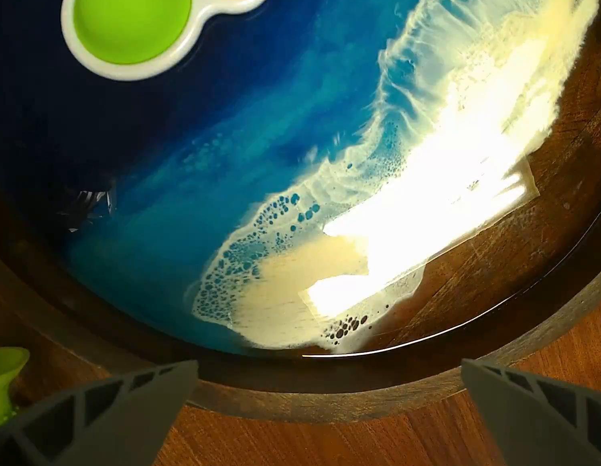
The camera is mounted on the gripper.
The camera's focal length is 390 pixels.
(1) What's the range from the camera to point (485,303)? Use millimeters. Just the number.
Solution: 211
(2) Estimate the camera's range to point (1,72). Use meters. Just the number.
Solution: 0.191
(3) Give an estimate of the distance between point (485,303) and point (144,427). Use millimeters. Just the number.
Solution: 190
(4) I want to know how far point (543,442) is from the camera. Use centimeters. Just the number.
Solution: 6.8
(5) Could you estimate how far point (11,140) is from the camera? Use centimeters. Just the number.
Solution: 19.4
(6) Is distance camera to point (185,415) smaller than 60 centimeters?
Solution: Yes.
